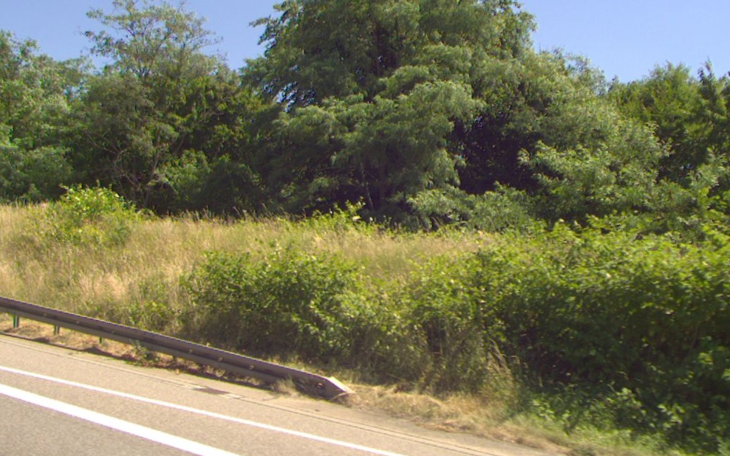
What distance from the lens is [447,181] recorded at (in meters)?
26.4

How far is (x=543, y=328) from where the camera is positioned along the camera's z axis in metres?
11.7

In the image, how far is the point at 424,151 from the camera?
25.5m

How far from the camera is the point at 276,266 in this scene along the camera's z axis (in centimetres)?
1334

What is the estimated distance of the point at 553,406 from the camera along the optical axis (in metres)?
10.0

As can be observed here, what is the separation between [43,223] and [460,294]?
50.8ft

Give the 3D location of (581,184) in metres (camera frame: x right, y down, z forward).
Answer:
(7.64, -1.46, 25.87)

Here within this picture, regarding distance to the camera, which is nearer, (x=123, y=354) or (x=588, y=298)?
(x=588, y=298)

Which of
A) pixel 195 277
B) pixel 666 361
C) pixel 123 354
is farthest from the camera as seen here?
pixel 195 277

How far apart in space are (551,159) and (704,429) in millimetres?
17554

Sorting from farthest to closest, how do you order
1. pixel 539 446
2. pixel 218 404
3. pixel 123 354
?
pixel 123 354 → pixel 218 404 → pixel 539 446

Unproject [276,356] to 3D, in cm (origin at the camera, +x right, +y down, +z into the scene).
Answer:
(-152, 214, 1240)

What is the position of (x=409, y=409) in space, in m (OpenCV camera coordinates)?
(0.63, 2.43, 9.97)

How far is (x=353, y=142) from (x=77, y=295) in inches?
405

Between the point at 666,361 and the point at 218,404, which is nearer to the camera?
the point at 218,404

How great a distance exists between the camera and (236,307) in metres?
14.2

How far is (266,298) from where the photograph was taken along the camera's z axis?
46.3 feet

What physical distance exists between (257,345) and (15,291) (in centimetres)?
775

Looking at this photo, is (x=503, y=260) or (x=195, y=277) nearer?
(x=503, y=260)

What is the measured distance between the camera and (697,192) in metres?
24.3

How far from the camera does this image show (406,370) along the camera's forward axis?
37.3ft

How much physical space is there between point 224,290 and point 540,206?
620 inches

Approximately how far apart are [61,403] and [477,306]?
6136 millimetres
